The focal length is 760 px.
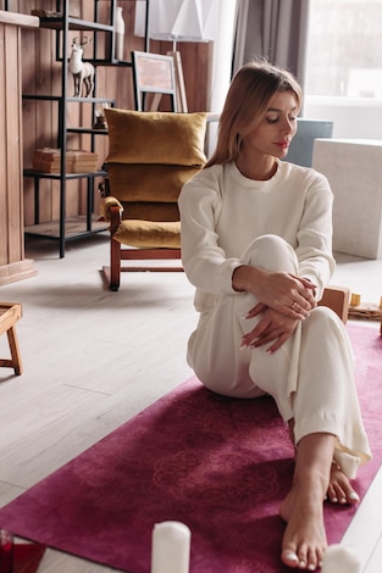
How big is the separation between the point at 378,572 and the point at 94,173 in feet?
10.5

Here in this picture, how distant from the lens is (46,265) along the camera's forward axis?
3.78 meters

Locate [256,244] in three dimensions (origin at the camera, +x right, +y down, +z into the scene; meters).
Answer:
(0.15, -0.10, 1.74)

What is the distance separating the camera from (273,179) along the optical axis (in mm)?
1991

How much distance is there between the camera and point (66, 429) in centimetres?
190

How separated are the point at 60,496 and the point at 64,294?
1.77 metres

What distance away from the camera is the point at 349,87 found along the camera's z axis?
5643 mm

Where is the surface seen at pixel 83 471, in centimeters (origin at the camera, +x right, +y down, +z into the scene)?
(-24, 41, 165)

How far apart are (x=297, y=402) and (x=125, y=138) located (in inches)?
95.3

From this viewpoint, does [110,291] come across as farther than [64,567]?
Yes

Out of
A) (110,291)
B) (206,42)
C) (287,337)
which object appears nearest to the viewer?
(287,337)

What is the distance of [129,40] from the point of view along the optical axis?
5209 mm

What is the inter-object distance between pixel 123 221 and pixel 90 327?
2.57ft

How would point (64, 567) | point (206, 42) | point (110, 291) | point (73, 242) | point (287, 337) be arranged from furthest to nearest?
point (206, 42) → point (73, 242) → point (110, 291) → point (287, 337) → point (64, 567)

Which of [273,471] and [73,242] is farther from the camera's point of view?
[73,242]

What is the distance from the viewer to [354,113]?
5.46 metres

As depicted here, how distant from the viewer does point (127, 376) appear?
2300 millimetres

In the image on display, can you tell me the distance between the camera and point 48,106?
4.51m

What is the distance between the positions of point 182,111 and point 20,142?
2005mm

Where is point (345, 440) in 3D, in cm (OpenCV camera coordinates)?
(32, 32, 155)

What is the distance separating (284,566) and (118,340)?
1416 mm

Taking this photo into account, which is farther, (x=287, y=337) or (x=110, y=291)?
(x=110, y=291)

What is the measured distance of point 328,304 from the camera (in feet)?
9.34
